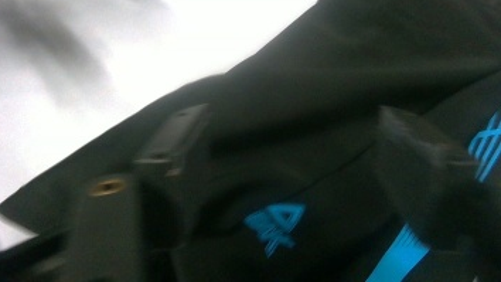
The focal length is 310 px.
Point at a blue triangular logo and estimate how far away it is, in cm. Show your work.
Position in the image: (278, 220)
Edges: (258, 237), (302, 215)
Size in pixels = sqrt((302 - 258)^2 + (237 - 215)^2) = 49 px
Actual size: about 2.7 cm
Depth = focal length * actual size / size in pixels = 310 * 2.7 / 49 = 17.1 cm
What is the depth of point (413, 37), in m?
0.235
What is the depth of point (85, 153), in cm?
18.1
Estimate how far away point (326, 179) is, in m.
0.179
